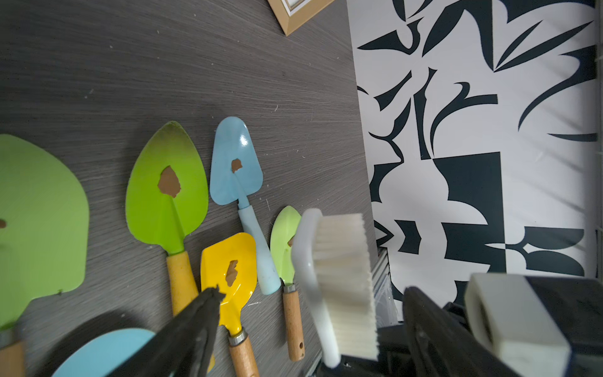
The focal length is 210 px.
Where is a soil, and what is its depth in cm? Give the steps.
Position in the image: (168, 182)
Edge pixels: (162, 172), (175, 196)
Apparent size = √((175 - 162)² + (196 - 172)²) = 27 px
Physical size ≈ 2.4 cm
Depth = focal length · physical size / apparent size = 210 · 2.4 / 27 = 18.7 cm
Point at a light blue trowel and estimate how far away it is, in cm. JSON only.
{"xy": [235, 146], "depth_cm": 24.0}
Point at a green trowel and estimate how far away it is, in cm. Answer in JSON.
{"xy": [153, 215], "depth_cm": 18.0}
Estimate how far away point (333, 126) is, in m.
0.456
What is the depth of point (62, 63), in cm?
14.6
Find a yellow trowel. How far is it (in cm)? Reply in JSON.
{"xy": [242, 251], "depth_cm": 23.9}
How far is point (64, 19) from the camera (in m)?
0.148
